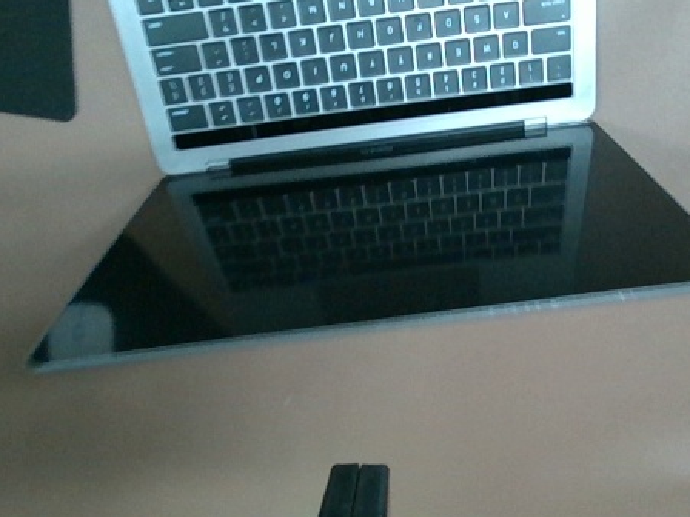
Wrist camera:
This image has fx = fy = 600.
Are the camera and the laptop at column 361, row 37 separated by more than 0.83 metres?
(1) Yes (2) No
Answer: 2
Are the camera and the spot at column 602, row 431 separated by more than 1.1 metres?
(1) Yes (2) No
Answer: 2
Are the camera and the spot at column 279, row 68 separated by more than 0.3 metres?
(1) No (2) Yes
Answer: 2
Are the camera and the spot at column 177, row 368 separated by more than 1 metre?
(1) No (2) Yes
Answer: 1
